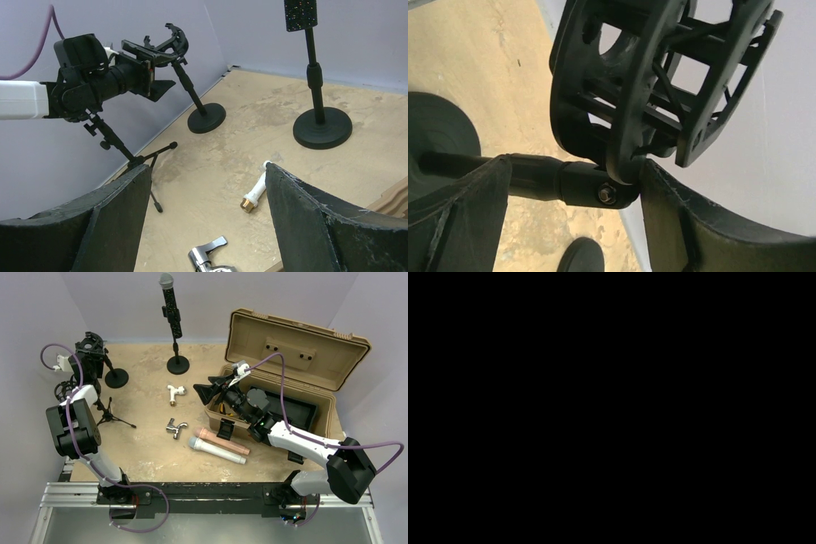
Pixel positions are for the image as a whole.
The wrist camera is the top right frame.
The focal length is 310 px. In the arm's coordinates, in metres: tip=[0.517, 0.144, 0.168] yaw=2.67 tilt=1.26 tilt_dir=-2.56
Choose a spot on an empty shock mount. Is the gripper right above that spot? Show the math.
Empty shock mount: pixel (654, 60)
Where the gripper would land: (570, 163)
Error right in the image ≈ -0.040 m, ignoring height (the point only appears right of the landing spot because of the viewpoint)
Error up in the image ≈ 0.031 m
Image right, in the arm's axes = (cos(yaw), sin(yaw)) = (cos(2.67), sin(2.67)) = (-0.891, 0.454)
Image up, in the arm's axes = (-sin(yaw), cos(yaw)) = (-0.454, -0.891)
Move = error right * image right + error up * image up = -0.040 * (-0.891, 0.454) + 0.031 * (-0.454, -0.891) = (0.022, -0.046) m
New position = tip + move = (0.517, 0.144) + (0.022, -0.046) = (0.539, 0.098) m
Length of the move = sqrt(0.022^2 + (-0.046)^2) = 0.051 m
Lined up (within 0.02 m)? 0.051 >= 0.02, so no
